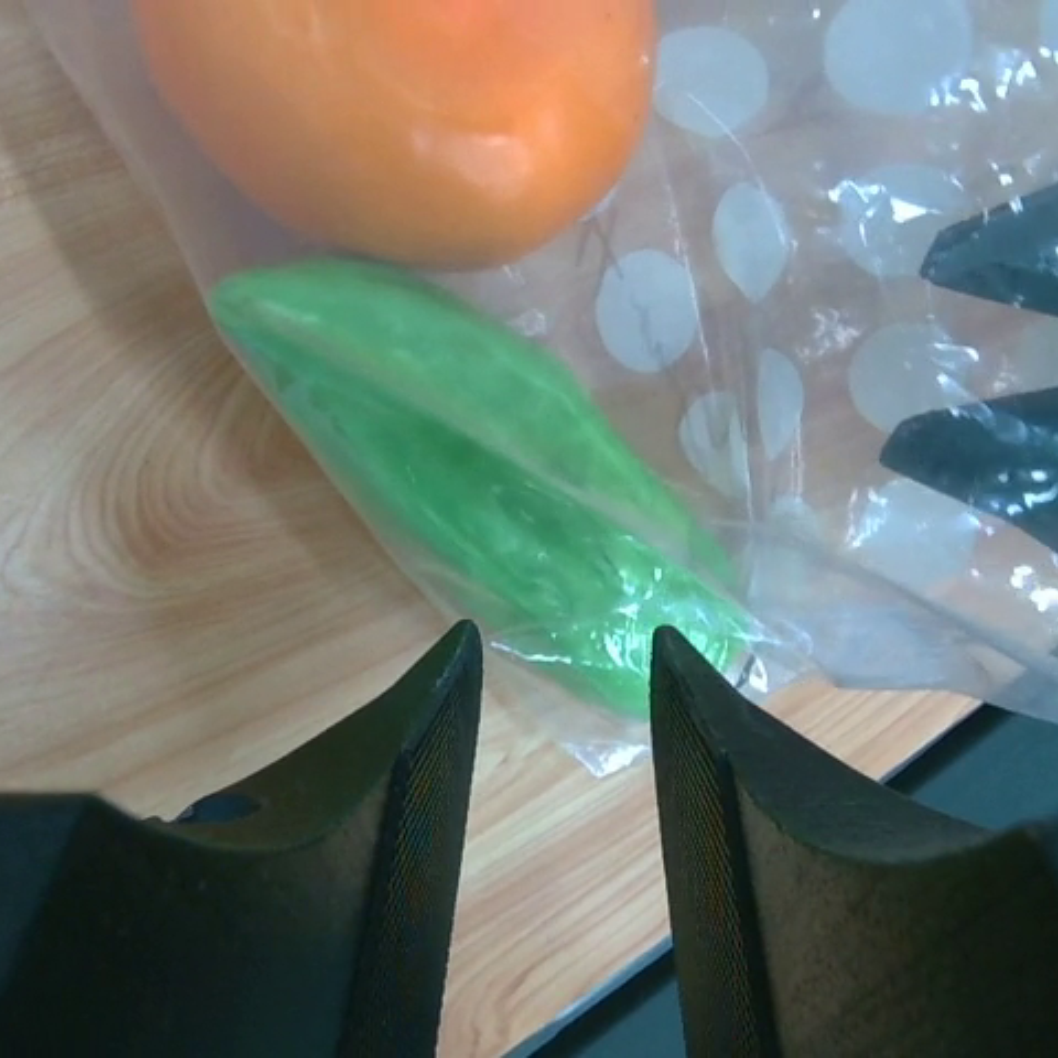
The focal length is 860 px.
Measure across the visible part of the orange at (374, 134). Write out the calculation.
Actual size ≈ 7.3 cm
Endpoints: (192, 134), (640, 134)
Size in the image = 640 - 192 = 448 px
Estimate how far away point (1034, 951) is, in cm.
3.4
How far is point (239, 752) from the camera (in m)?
0.183
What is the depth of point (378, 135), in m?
0.126
